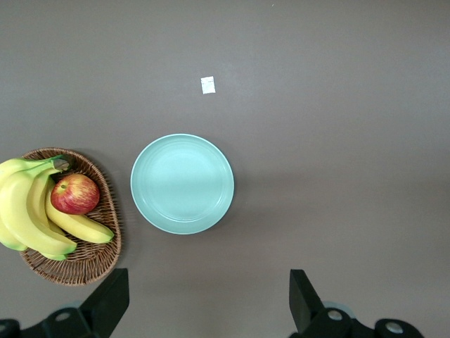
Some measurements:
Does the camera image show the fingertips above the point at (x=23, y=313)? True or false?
True.
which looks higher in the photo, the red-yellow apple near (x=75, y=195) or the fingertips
The red-yellow apple near (x=75, y=195).
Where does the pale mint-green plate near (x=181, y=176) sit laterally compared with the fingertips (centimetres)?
left 8
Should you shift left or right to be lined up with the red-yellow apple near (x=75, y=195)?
left
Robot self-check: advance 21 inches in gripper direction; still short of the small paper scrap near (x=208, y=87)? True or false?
False.
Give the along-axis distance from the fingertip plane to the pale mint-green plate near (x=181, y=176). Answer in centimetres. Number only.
38
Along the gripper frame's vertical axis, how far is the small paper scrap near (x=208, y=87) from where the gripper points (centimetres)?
up 19
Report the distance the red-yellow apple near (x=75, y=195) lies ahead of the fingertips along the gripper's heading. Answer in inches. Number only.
12
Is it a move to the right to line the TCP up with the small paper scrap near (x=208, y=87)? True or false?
False.
